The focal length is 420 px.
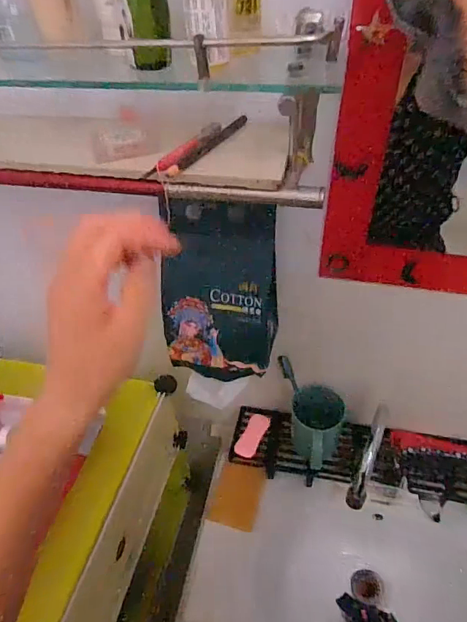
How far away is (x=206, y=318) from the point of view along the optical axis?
0.528m

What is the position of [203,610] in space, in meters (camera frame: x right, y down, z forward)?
(-0.047, 0.461, 0.643)

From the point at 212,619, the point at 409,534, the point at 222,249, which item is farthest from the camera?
the point at 409,534

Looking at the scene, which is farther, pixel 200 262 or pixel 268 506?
pixel 268 506

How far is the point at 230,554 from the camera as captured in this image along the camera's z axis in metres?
0.697

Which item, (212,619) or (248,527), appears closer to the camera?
(212,619)

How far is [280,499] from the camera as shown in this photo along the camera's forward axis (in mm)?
751

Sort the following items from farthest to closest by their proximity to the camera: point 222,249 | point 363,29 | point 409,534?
point 409,534
point 222,249
point 363,29

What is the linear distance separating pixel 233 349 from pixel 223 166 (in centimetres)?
23.8

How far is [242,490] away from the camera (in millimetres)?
760

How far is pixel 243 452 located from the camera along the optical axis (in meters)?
0.708

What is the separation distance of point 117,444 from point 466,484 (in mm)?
556

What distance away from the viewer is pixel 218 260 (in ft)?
1.635

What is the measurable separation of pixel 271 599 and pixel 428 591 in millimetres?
251

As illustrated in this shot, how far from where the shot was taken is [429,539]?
0.694 m

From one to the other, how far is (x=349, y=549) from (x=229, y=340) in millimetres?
472

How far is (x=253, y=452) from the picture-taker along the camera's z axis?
71.2 cm

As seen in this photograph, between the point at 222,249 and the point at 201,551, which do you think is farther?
the point at 201,551

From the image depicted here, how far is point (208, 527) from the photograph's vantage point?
2.322 feet

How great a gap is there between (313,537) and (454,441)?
0.291m

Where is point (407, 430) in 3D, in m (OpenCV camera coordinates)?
(0.288, 0.199, 0.700)

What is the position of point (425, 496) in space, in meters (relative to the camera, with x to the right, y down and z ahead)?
(0.311, 0.300, 0.682)

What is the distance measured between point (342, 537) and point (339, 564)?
4.2 centimetres
